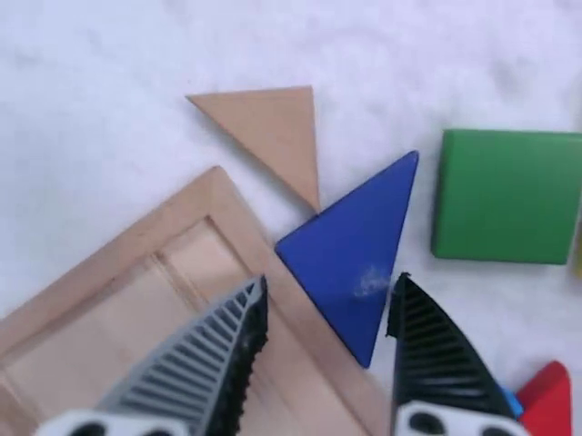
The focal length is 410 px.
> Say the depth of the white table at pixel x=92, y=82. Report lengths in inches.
That's 5.7 inches.
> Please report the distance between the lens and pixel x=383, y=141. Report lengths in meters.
0.131 meters or so.
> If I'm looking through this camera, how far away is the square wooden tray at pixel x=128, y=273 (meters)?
Its depth is about 0.150 meters.
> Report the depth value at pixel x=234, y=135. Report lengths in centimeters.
Depth: 13.5 centimeters.
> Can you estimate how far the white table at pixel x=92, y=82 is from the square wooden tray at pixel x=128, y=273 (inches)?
It's about 2.7 inches.
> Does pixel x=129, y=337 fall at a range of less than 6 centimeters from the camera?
No.
